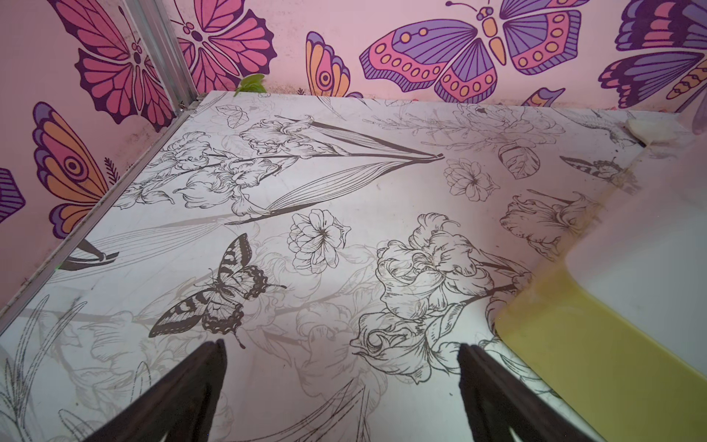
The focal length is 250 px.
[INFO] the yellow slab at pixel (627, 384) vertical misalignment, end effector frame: Down: 1.1 inches.
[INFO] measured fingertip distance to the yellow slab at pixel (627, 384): 5.3 inches.
